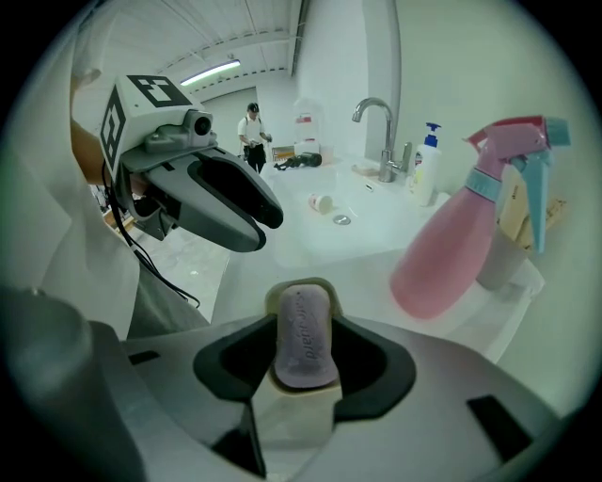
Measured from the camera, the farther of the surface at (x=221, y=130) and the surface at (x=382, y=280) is the surface at (x=221, y=130).
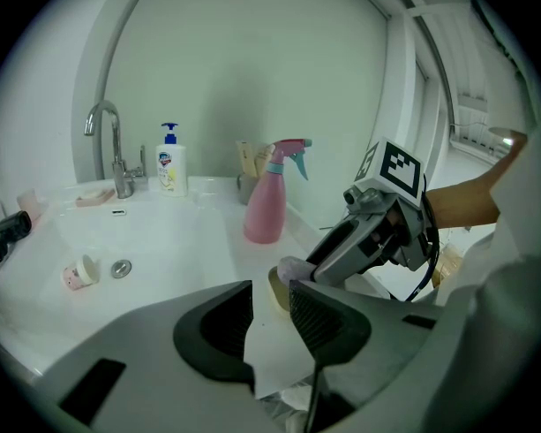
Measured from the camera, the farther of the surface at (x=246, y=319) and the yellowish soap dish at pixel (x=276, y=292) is the yellowish soap dish at pixel (x=276, y=292).
